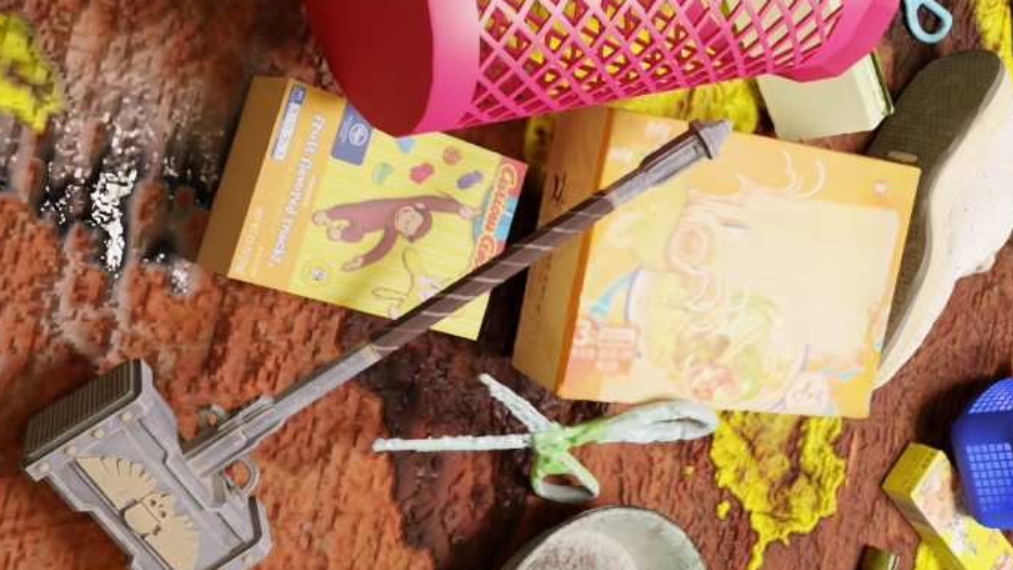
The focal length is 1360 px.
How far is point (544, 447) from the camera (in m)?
0.662
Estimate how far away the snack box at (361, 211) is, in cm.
63.0
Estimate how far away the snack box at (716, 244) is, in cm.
72.6
